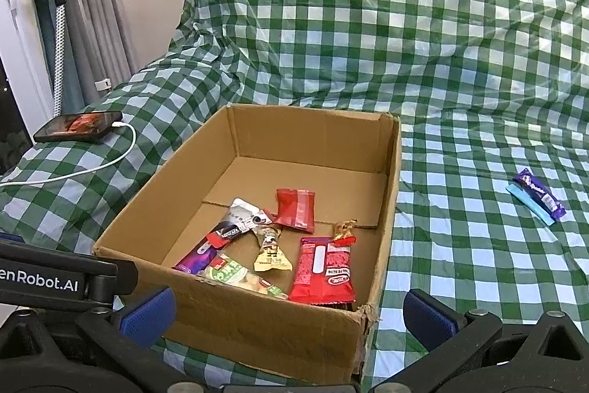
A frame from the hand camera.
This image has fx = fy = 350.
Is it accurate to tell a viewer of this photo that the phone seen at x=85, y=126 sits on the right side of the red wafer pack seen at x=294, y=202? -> no
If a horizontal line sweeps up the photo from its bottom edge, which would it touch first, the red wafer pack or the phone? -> the red wafer pack
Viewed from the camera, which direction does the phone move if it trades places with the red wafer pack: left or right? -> right
